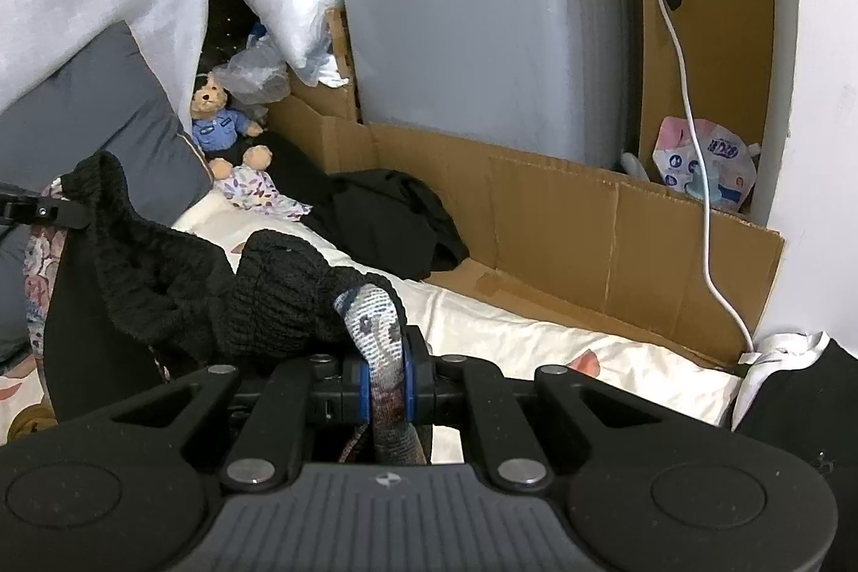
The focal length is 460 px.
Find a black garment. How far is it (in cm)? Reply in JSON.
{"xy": [382, 217], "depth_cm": 80.1}
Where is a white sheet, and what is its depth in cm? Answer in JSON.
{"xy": [454, 323], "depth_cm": 65.3}
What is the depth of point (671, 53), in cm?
66.4
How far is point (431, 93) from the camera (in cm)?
78.5
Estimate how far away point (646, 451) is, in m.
0.055
